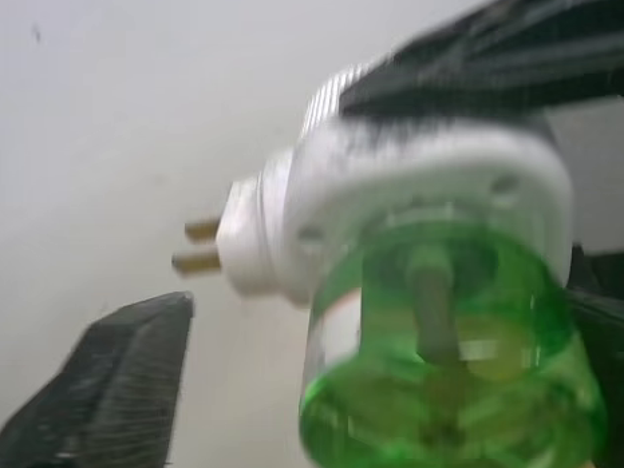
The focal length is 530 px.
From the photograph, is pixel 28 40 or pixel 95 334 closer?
pixel 95 334

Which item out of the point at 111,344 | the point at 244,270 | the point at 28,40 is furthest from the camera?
the point at 28,40

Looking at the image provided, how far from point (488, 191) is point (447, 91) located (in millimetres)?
18

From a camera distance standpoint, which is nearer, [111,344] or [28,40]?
[111,344]

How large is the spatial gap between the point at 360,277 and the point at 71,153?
15.1 cm

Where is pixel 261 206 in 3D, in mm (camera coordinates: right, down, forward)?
(-9, -5, 99)

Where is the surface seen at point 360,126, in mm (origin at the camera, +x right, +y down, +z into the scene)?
(8, -18, 90)

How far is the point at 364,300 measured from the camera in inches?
3.10

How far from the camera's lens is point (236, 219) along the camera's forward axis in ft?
0.335

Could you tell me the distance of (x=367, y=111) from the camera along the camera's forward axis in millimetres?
90

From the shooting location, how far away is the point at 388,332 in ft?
0.244

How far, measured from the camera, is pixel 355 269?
82 mm

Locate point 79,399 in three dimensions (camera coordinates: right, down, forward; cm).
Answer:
(-2.8, 2.0, 6.3)

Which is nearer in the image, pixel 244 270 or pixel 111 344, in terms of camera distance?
pixel 111 344

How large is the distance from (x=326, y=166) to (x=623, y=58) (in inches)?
1.86

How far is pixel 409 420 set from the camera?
7.7cm

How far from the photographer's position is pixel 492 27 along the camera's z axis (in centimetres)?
8.3

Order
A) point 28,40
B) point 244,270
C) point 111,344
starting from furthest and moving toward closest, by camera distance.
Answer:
point 28,40 > point 244,270 > point 111,344

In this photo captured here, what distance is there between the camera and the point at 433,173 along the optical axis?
3.34 inches

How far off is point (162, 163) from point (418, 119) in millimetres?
161

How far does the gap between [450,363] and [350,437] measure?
21 mm

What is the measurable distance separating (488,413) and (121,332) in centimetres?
5.4

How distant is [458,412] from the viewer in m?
0.075
